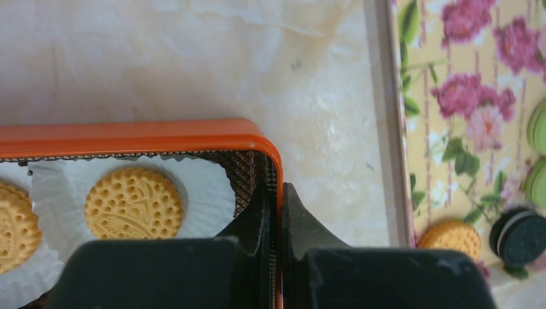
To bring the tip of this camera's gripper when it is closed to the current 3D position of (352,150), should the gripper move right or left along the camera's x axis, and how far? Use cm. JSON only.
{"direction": "right", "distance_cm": 4.9}

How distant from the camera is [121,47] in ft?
0.460

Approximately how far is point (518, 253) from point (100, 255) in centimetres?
29.0

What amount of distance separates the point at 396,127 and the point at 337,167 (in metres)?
0.048

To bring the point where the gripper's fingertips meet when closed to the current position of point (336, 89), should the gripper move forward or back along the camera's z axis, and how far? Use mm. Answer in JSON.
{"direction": "forward", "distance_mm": 20}

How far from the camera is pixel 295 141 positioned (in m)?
0.171

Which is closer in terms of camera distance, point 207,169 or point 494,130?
point 207,169

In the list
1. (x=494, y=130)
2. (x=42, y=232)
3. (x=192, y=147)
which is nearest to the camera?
(x=192, y=147)

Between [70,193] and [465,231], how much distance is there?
0.256 metres

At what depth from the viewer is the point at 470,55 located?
0.586 feet

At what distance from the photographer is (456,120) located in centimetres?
18.9

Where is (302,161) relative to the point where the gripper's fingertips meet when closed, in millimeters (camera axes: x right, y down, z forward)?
(15, -15, 26)

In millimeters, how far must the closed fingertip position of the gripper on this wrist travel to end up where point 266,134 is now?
36

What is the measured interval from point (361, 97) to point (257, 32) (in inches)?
2.91

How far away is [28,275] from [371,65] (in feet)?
0.744

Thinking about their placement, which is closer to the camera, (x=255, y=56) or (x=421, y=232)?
(x=255, y=56)

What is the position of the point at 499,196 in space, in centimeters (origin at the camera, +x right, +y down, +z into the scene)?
(17.3, 3.2, 21.4)

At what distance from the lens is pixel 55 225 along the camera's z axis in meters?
0.143

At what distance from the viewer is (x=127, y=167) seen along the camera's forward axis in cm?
14.7

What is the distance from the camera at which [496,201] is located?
21.5cm

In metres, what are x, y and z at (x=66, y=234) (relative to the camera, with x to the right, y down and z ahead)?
(-0.112, 0.043, 0.146)

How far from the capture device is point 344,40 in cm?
16.3

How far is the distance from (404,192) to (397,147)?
0.112 ft

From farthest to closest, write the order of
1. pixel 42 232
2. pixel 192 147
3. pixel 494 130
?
pixel 494 130 → pixel 42 232 → pixel 192 147

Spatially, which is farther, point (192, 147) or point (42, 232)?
point (42, 232)

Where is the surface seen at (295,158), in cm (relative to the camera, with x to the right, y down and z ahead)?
(1.1, 0.2, 17.4)

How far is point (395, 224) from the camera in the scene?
0.662 ft
